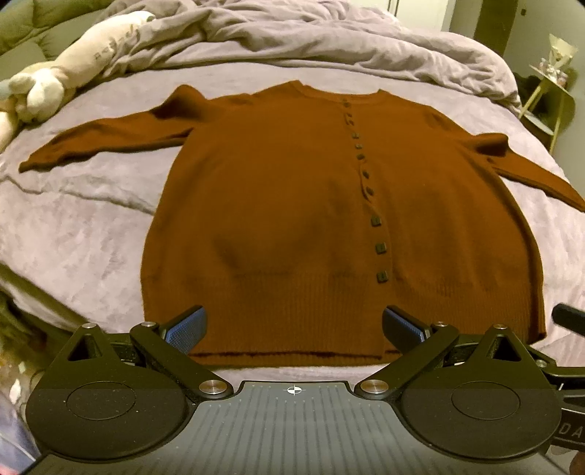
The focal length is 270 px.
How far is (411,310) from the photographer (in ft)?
0.752

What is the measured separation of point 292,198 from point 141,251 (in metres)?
0.171

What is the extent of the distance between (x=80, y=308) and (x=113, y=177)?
0.179m

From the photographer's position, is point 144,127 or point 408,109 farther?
point 408,109

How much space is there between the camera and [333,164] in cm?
32.0

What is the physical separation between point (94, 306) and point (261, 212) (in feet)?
0.662

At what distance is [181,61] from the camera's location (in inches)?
24.28

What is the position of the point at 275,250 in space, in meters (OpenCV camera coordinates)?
(-0.016, 0.008, 0.248)

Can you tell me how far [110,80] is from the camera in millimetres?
596

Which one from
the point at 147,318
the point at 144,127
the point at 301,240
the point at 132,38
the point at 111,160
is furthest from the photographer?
the point at 132,38

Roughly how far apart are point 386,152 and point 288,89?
0.256m

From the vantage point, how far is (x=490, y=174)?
332mm

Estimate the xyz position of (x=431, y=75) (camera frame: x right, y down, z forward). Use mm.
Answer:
(408, -493, 622)

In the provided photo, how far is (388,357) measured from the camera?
21.3cm

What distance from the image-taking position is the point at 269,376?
0.204 meters

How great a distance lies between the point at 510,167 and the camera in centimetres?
37.6

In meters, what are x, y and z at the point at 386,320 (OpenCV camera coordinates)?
(0.047, 0.040, 0.128)

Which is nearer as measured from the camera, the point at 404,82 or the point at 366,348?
the point at 366,348

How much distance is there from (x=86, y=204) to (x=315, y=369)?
0.342 metres

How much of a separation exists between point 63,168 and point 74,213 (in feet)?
0.420

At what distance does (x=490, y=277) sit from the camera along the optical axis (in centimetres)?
24.7

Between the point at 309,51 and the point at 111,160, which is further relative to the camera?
the point at 309,51

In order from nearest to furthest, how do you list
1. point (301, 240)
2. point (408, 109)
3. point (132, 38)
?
point (301, 240) → point (408, 109) → point (132, 38)
